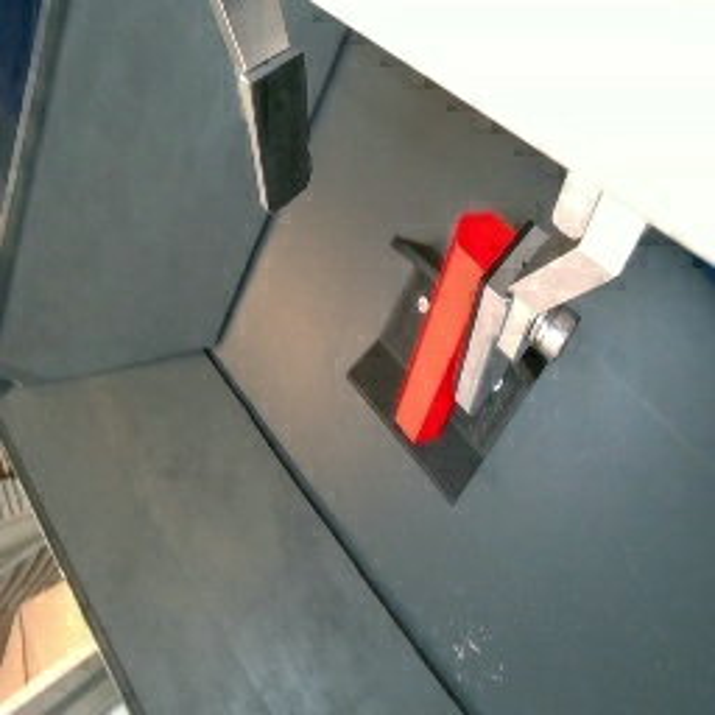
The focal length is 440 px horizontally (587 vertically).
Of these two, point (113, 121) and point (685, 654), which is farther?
point (113, 121)

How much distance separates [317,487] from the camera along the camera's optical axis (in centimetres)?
45.0

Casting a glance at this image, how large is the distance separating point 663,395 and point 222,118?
39.8 cm

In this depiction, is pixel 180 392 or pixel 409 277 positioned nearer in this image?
pixel 409 277

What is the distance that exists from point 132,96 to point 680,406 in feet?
1.560

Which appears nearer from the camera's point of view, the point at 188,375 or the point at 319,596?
the point at 319,596

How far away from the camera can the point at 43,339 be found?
1.544 ft

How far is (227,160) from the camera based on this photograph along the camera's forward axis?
1.374 feet

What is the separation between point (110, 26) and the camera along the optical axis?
36.4 cm

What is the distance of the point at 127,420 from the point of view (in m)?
0.473

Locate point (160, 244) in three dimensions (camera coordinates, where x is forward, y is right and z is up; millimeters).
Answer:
(445, -194, 87)

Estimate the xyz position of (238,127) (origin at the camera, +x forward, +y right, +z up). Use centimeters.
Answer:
(40.7, -10.4, 16.2)

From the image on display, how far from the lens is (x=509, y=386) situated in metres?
0.340

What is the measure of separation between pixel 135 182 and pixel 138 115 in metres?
0.048

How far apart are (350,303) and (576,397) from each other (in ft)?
0.660

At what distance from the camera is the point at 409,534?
40.3cm

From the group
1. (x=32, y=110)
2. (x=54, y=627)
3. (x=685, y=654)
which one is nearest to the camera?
(x=685, y=654)

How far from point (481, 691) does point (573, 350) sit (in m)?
0.237

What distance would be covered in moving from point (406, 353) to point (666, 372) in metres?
0.189

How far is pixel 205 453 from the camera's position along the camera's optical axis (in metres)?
0.461

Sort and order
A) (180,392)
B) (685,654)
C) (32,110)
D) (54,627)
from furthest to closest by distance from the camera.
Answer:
1. (54,627)
2. (180,392)
3. (32,110)
4. (685,654)

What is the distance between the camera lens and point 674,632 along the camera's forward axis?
0.308 meters

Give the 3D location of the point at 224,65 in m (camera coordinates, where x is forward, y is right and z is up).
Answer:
(0.385, -0.111, 0.195)
